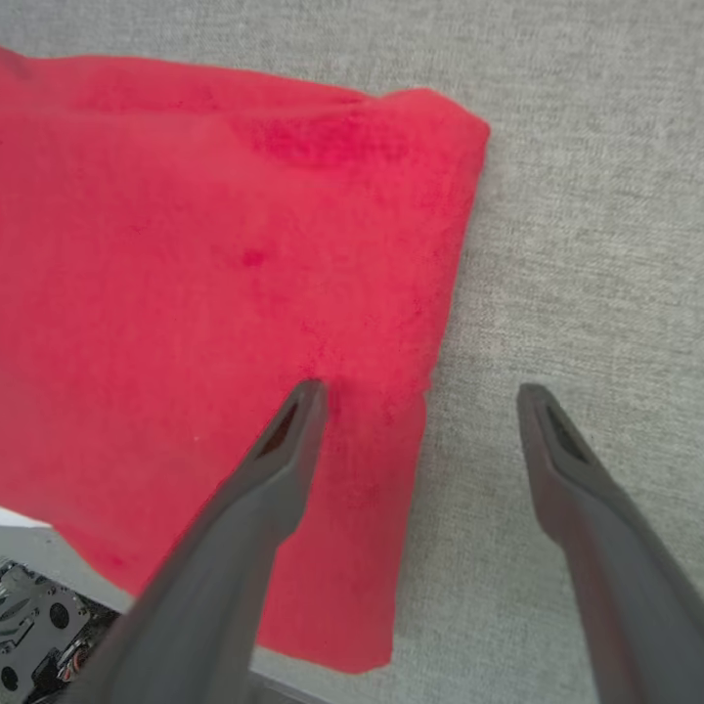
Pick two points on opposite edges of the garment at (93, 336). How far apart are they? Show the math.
Real size ≈ 14.9 cm
Edges: (57, 529), (146, 60)
Apparent size = sqrt((146 - 57)^2 + (529 - 60)^2) = 477 px
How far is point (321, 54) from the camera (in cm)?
13.9
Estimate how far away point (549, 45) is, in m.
0.12
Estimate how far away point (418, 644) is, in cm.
14.9
